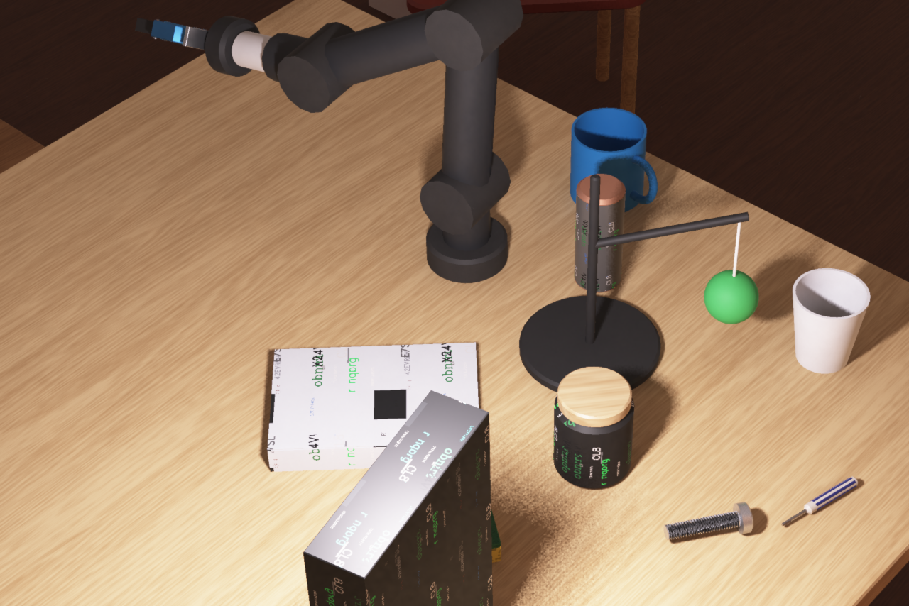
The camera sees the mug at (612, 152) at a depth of 207 cm.
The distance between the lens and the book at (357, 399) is 187 cm.
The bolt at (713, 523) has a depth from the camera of 175 cm.
